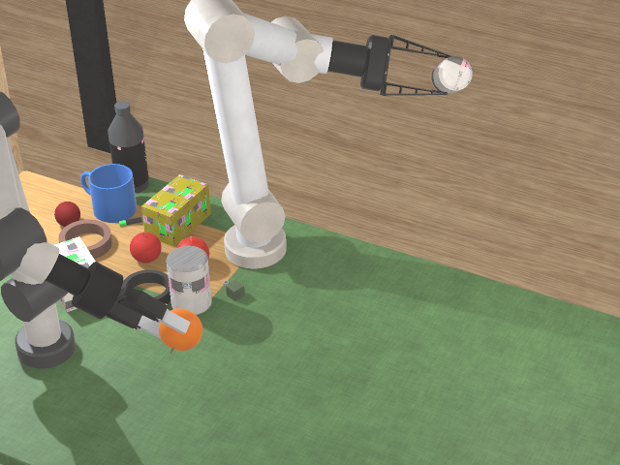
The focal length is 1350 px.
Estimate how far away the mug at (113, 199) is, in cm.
279.5
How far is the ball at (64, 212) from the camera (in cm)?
264.4
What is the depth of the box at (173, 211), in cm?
266.2
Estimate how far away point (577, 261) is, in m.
3.87
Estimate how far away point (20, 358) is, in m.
2.35
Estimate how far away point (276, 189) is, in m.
4.20
